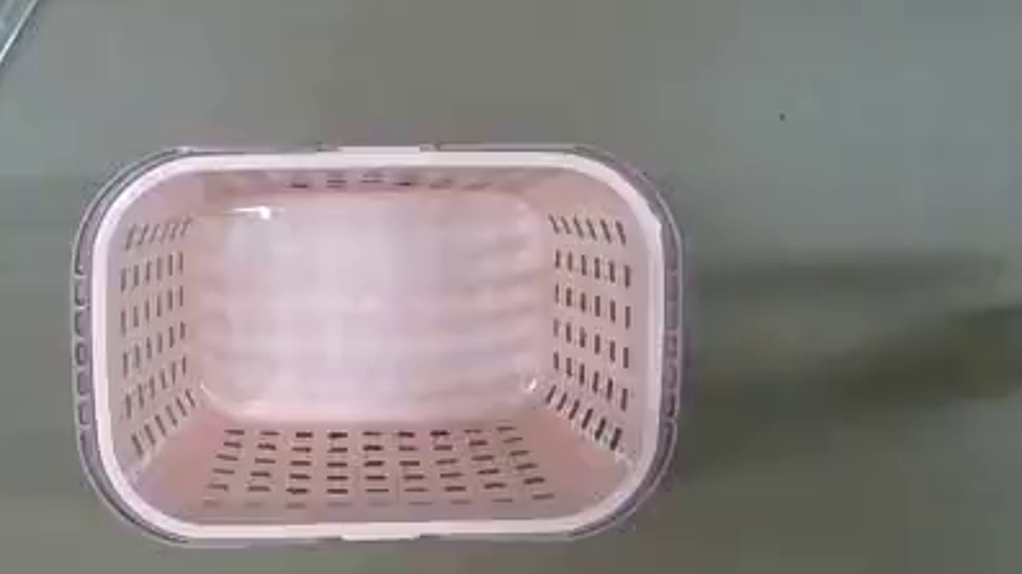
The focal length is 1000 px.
From the image, estimate how long the pink basket really is. Round it. Answer: 30cm
I'd like to know the width of the pink basket. Round it. Answer: 20cm
